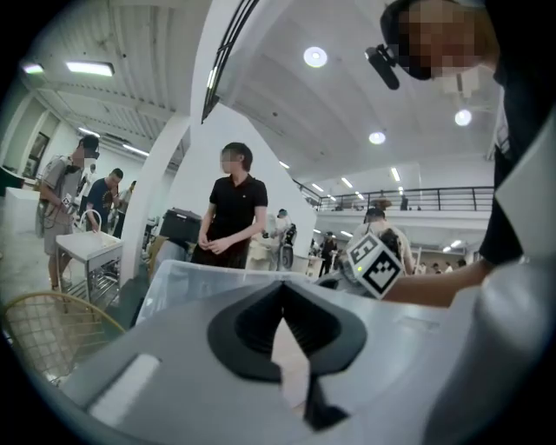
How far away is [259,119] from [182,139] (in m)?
4.369

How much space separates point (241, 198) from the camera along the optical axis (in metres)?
1.079

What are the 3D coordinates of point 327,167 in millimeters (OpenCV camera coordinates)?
(2603, -2732, 6691)

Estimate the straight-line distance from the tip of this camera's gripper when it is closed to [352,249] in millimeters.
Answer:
174

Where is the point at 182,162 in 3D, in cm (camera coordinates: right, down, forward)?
(-183.3, -103.2, 205.9)

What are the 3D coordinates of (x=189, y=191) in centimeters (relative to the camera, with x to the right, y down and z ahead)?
(-168.0, -48.0, 216.2)

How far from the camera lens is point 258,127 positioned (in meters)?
5.478

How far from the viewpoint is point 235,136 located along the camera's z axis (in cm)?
264.3

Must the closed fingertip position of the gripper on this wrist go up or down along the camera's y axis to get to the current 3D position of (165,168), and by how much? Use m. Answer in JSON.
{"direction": "up", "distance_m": 0.717}

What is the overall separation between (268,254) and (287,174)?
221.6cm

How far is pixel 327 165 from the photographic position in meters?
6.575

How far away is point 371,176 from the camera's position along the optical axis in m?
5.511

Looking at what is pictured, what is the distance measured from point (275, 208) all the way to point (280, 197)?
317mm

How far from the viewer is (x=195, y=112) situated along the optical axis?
146.2cm

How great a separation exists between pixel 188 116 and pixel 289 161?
6.332 meters

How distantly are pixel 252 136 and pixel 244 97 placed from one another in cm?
307.5

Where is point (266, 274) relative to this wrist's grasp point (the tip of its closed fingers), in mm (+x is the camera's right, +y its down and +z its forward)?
(-65, 195, 432)

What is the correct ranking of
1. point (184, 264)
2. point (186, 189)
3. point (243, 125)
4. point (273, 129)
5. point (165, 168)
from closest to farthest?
point (184, 264), point (165, 168), point (186, 189), point (243, 125), point (273, 129)

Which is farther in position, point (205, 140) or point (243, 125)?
point (243, 125)

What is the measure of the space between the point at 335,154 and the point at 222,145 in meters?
5.352

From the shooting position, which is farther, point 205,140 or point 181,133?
point 205,140

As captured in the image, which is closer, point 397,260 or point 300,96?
point 397,260

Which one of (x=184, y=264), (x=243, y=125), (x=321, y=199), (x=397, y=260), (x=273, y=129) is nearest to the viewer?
(x=397, y=260)

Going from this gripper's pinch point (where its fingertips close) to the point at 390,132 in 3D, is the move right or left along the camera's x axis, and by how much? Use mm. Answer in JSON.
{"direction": "right", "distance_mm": 4218}

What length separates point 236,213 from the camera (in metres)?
1.090

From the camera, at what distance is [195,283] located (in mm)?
365

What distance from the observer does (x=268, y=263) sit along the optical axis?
9.449ft
